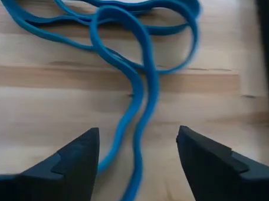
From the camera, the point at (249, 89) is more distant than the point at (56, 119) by 33 millimeters.
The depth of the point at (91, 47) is 154 millimeters.
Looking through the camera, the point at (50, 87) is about 145 millimeters away.
